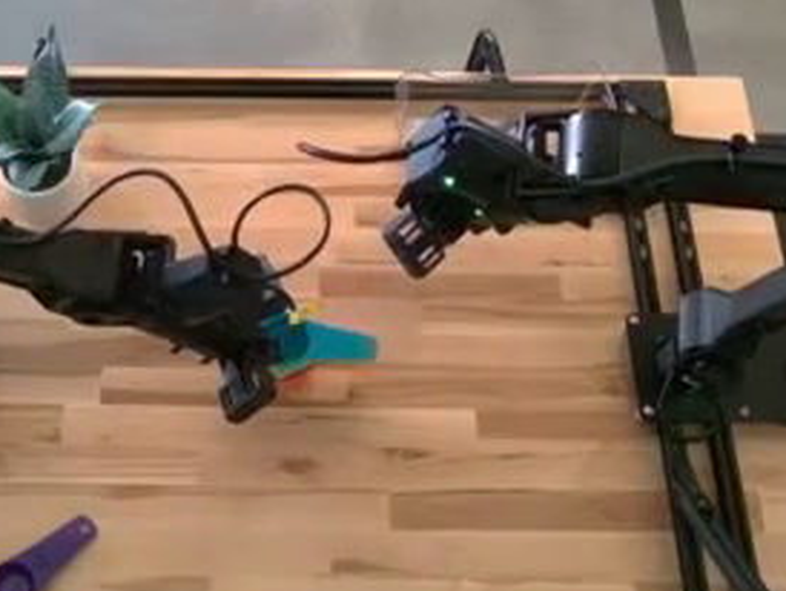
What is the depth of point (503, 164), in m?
0.711
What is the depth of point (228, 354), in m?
0.881
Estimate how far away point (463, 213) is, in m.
0.818
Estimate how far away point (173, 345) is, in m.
0.859
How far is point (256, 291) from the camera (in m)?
0.790
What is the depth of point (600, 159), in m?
0.666
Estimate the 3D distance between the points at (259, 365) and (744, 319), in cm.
45.5
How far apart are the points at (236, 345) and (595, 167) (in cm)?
37.6
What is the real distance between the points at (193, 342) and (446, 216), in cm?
26.0
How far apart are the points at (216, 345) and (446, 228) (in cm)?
24.1
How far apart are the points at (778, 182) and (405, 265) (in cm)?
30.2
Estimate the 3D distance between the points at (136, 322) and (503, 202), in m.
0.323
